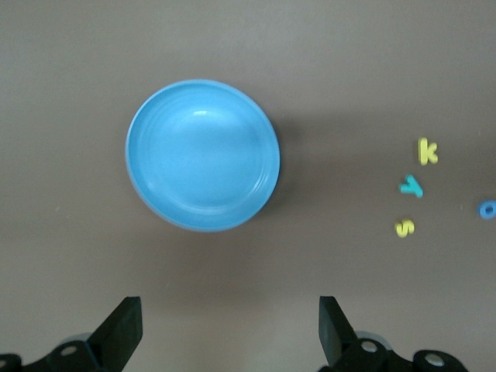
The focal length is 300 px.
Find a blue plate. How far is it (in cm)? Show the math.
Pixel: (202, 147)
Edges: (125, 155), (279, 155)
Size in the image = 279 - 125 = 154 px
Real size ≈ 19.5 cm
Depth = focal length * real size / size in the image = 300 * 19.5 / 154 = 38.0 cm
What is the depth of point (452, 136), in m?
0.39
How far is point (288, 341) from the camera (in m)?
0.51
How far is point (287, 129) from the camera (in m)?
0.39
